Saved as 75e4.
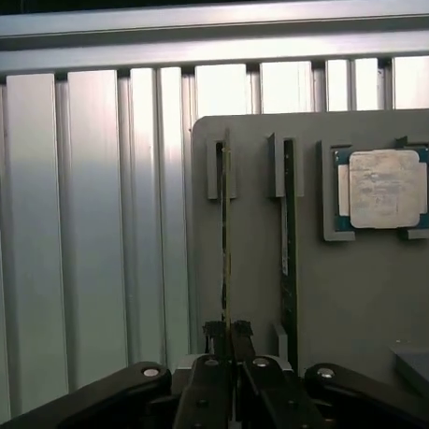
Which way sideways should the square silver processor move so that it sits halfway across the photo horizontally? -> left
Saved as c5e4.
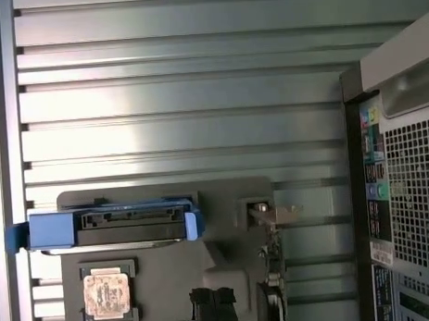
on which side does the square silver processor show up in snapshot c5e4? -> left
